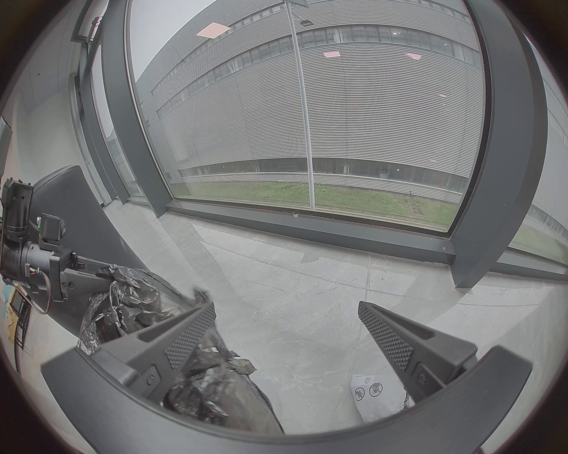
[request] What's the depth to the spot at 269,176?
[reply] 516 millimetres.
[request] Give the 3D distance separating the spot at 205,264 and the spot at 340,346.
[reply] Around 453 millimetres, point to point.
[request] Which lies at the greater depth: the spot at 340,346 or the spot at 205,264?
[reply] It would be the spot at 205,264.
